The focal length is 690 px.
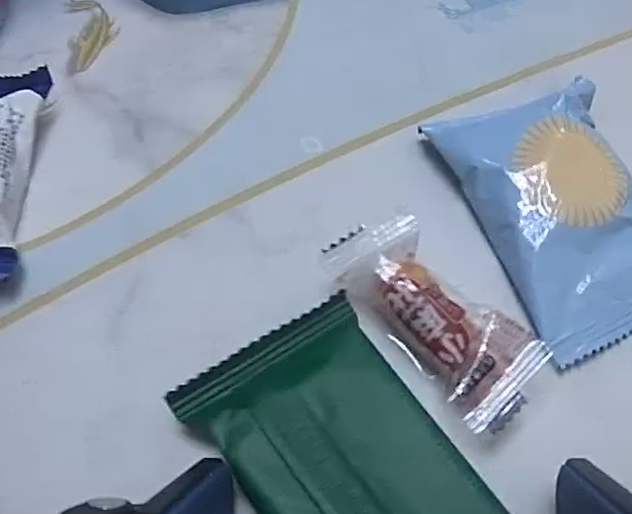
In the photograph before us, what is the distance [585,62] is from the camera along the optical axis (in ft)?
0.795

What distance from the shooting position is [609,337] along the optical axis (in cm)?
17.8

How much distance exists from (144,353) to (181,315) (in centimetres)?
1.5

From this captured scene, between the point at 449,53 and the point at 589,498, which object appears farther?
the point at 449,53

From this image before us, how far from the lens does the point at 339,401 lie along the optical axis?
6.49 inches

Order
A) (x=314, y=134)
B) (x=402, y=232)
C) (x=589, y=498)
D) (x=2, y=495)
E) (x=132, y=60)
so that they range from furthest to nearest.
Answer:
(x=132, y=60) > (x=314, y=134) > (x=402, y=232) > (x=2, y=495) > (x=589, y=498)

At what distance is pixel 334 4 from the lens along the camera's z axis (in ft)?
0.863

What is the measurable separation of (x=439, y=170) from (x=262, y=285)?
0.067 meters

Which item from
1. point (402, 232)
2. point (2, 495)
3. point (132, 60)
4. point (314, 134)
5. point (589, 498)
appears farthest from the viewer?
point (132, 60)

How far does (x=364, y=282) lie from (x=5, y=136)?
125 millimetres

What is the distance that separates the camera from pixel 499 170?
0.195m

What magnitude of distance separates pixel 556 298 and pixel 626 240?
3.0 cm

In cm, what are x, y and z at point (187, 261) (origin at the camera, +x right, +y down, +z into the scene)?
(-3.7, 0.1, 20.1)

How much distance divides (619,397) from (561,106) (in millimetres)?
92

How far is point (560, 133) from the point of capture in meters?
0.199

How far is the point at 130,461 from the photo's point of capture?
0.557 feet

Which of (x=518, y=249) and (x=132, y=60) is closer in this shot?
(x=518, y=249)

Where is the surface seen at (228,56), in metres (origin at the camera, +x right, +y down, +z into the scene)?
(-0.033, -0.074, 0.248)

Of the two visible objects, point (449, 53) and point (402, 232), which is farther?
point (449, 53)

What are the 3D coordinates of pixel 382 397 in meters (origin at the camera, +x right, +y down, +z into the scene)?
(0.016, 0.034, 0.165)

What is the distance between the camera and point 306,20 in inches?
10.13

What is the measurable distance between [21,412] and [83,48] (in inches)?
5.79

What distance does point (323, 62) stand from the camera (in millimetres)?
244
